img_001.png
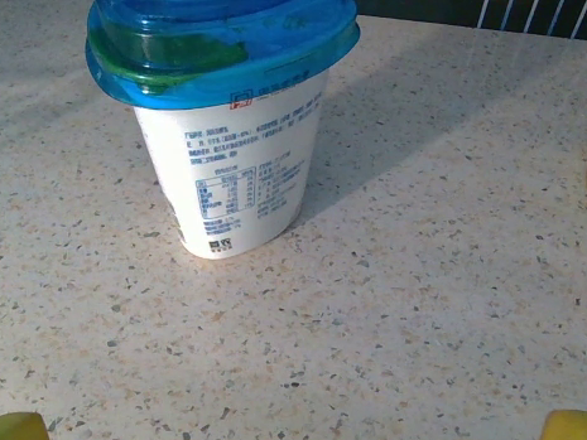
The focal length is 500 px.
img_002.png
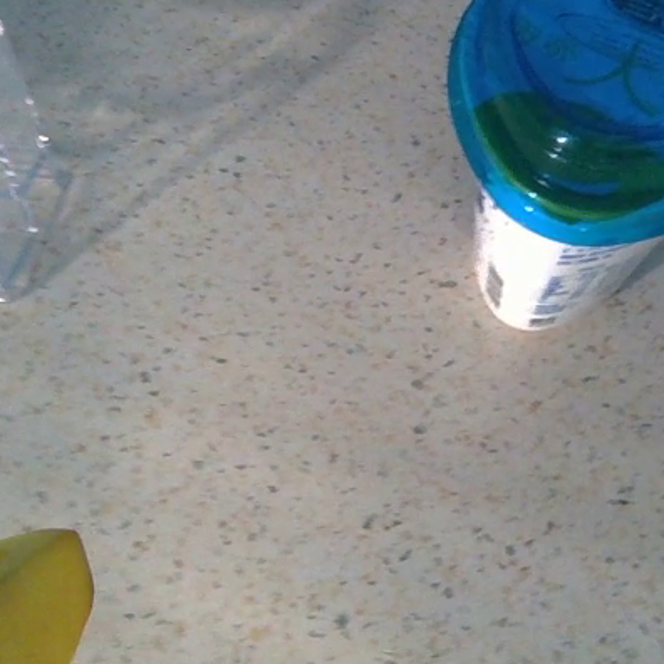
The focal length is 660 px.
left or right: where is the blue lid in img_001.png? left
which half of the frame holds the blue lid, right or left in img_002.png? right
